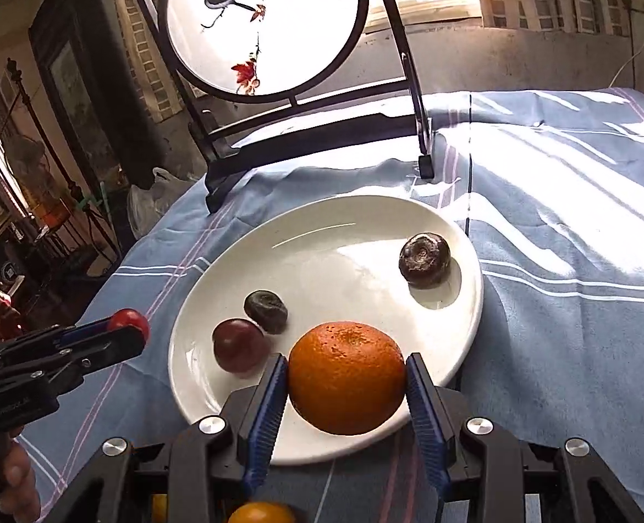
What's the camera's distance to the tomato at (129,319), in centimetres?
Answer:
18.2 centimetres.
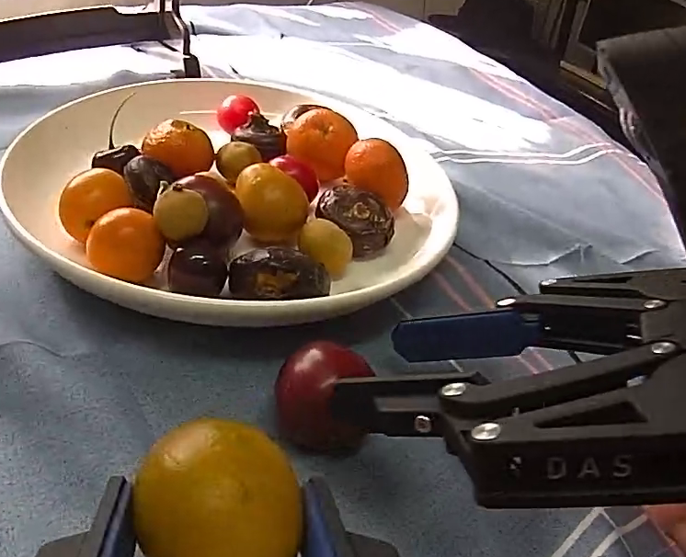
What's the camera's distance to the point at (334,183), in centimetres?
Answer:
35.4 centimetres.
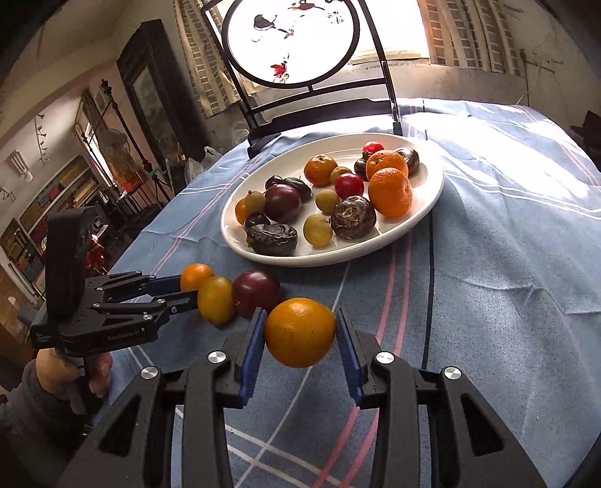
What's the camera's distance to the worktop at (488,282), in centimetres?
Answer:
12.8 centimetres.
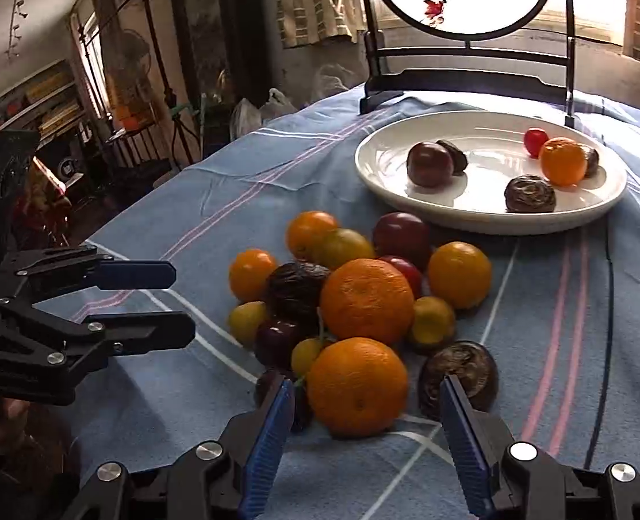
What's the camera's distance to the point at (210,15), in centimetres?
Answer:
141.2 centimetres.
